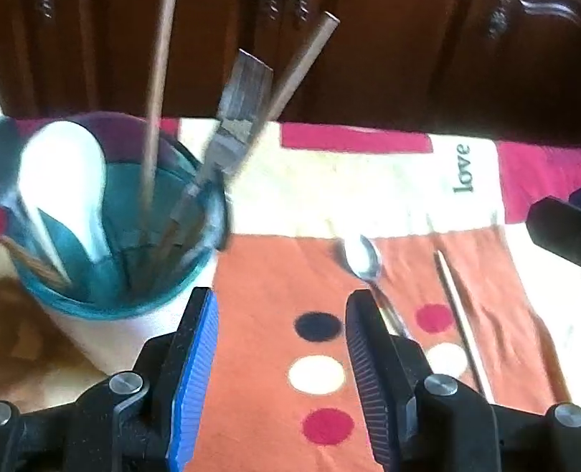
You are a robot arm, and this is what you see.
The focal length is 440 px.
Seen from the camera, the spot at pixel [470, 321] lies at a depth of 0.36 metres.
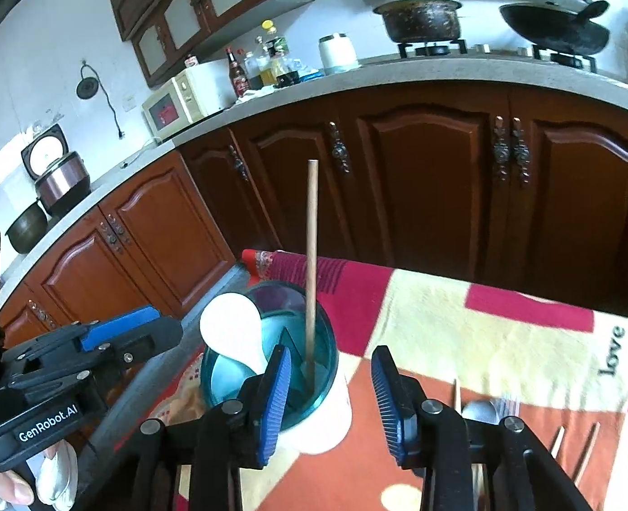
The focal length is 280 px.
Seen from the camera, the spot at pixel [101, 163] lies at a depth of 1.15 metres.
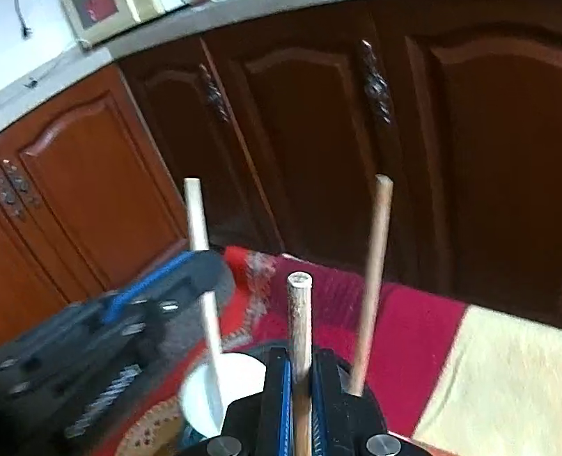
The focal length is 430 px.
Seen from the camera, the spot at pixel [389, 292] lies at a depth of 0.35 metres.
